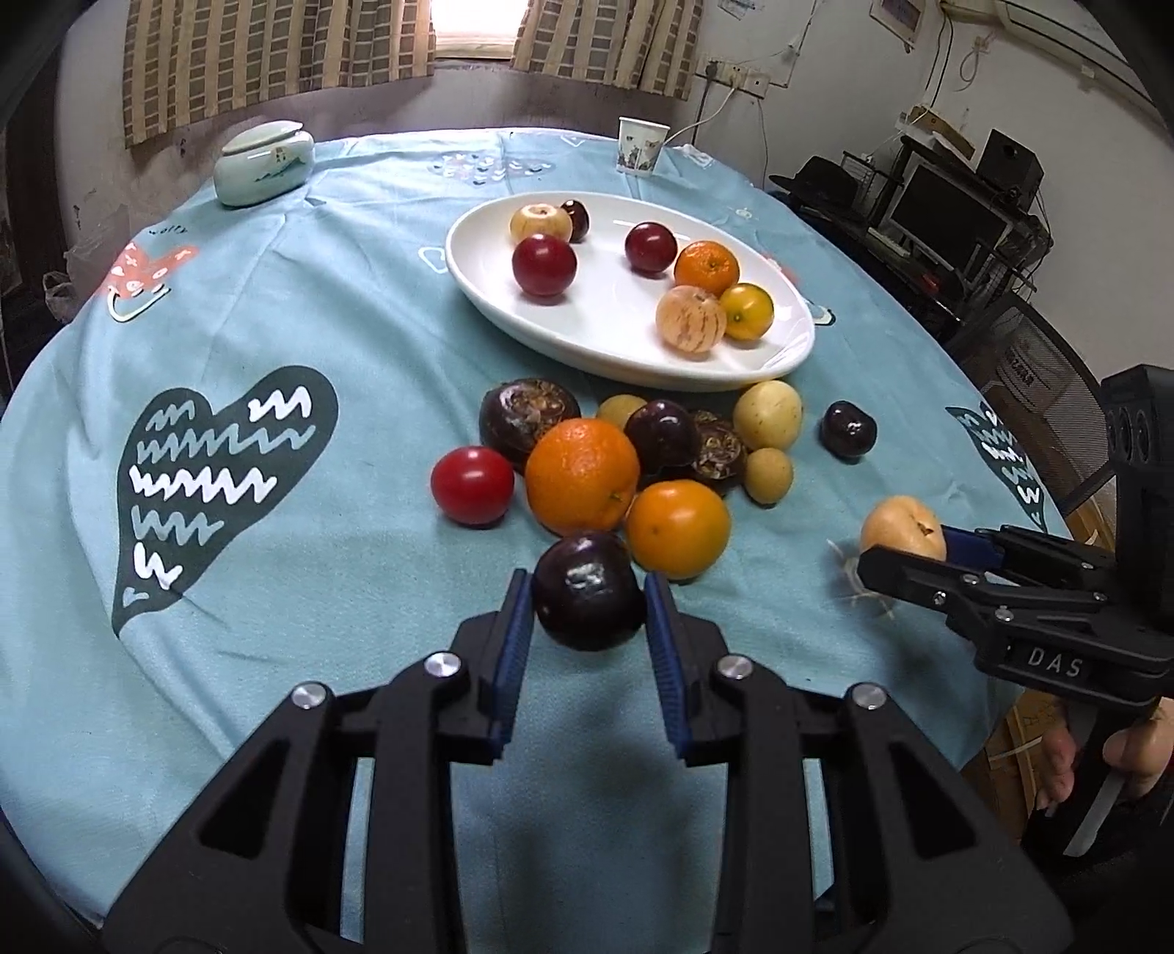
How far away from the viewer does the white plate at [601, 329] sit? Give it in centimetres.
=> 26.0 centimetres.
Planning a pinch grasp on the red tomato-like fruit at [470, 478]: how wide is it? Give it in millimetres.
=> 31 millimetres.
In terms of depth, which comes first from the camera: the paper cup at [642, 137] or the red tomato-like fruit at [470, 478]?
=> The red tomato-like fruit.
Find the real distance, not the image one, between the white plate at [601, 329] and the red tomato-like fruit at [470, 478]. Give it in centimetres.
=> 14.0 centimetres.
